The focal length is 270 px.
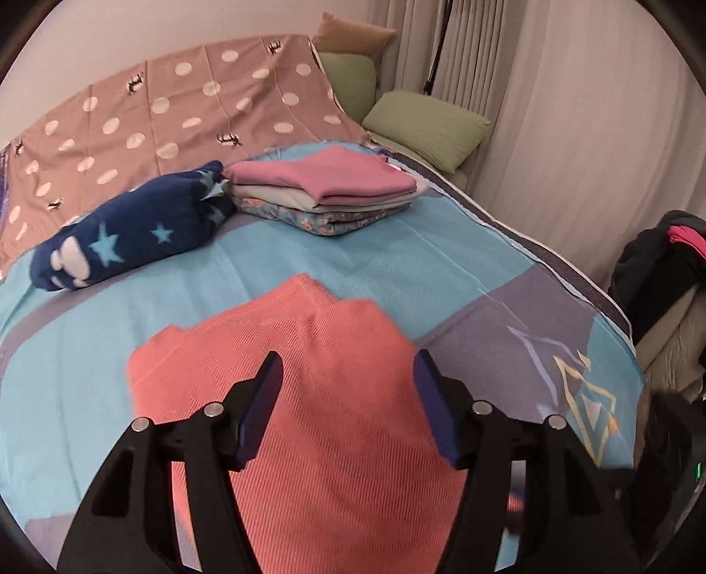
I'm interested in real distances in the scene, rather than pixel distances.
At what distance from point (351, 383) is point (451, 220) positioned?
1.229ft

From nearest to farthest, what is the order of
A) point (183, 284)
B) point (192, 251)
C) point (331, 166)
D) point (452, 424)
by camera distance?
point (452, 424), point (183, 284), point (192, 251), point (331, 166)

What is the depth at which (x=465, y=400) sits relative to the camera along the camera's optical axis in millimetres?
78

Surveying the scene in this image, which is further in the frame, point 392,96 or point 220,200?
point 392,96

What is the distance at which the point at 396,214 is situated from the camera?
1.309ft

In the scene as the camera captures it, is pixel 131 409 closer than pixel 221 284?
Yes

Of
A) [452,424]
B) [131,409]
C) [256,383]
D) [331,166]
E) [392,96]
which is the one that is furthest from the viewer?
[392,96]

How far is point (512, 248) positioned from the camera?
0.460 meters

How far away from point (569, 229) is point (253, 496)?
1.200 metres

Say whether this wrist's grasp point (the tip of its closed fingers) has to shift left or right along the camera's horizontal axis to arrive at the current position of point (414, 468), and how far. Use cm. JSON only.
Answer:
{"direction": "right", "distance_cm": 4.1}

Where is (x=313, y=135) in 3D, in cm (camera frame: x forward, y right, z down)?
(80.8, -12.2, -51.0)

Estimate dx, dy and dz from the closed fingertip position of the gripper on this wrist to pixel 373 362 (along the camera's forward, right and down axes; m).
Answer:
(0.062, 0.017, 0.020)

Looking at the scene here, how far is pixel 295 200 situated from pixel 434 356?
0.702 ft

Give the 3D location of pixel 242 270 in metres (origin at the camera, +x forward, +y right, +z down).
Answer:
(0.269, -0.112, -0.017)

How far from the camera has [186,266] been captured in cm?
26.7

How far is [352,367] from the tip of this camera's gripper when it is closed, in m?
0.065

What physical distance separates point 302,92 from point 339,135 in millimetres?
288

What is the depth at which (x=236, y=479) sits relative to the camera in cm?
12.8

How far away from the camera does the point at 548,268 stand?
1.399 feet

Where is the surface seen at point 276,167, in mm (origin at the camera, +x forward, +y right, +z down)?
(281, -84, -136)

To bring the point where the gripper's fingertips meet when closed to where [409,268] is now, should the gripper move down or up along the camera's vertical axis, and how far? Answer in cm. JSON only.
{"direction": "up", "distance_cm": 5.5}

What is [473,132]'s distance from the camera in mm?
799

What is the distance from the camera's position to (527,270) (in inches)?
15.77

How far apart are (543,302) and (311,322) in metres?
0.333

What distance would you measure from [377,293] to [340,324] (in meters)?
0.068

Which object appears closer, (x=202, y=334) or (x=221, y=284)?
(x=202, y=334)

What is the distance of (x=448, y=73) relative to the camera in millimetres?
872
